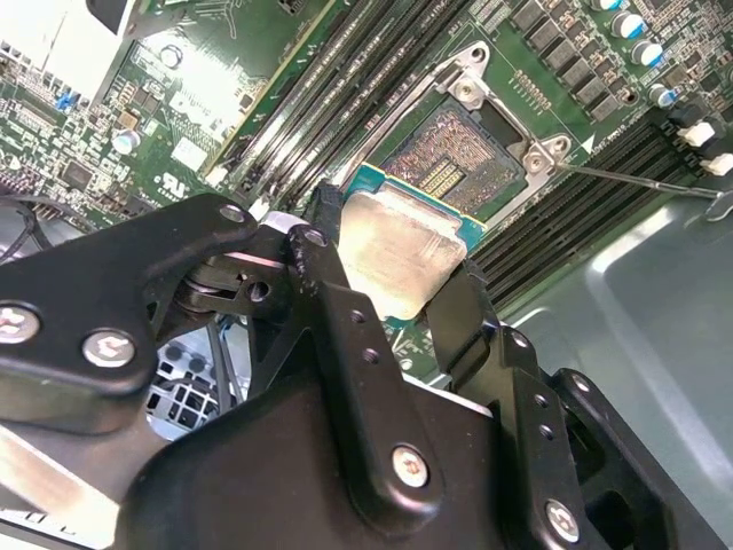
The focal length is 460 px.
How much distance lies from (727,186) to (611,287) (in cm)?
6.5

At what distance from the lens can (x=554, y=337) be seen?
9.01 inches

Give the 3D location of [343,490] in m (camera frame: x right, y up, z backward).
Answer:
(-0.003, -0.029, -0.061)

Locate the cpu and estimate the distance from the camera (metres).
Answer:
(395, 246), 0.143 metres

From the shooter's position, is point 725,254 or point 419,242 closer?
point 419,242

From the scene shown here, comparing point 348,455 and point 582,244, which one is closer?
point 348,455

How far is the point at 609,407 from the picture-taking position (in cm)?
10.8

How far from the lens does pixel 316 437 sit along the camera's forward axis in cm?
6.7

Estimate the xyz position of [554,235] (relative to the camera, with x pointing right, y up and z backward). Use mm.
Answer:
(95, 19, -226)

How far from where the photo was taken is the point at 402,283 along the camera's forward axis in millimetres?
152

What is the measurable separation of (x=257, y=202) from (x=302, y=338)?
128 mm

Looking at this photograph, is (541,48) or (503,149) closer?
(541,48)

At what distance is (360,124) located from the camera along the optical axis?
0.641 ft

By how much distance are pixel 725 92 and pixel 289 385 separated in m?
0.221

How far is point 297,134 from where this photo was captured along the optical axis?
199 mm

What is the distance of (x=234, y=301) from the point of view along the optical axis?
0.103 m

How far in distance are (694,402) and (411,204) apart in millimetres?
128

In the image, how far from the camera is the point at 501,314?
258mm
